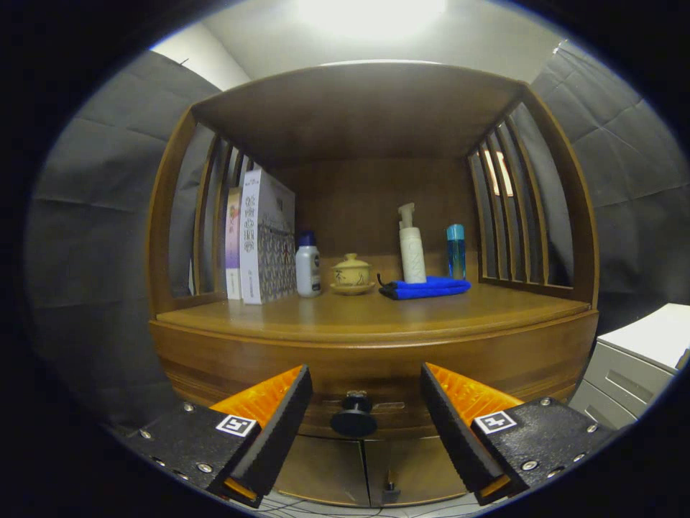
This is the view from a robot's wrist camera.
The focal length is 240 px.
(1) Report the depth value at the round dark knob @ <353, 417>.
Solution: 129 mm
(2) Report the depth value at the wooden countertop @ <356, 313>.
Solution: 277 mm
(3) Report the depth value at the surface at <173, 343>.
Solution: 213 mm
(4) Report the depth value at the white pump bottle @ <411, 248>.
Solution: 445 mm
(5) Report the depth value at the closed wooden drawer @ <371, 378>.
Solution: 180 mm
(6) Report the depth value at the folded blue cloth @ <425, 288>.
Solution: 355 mm
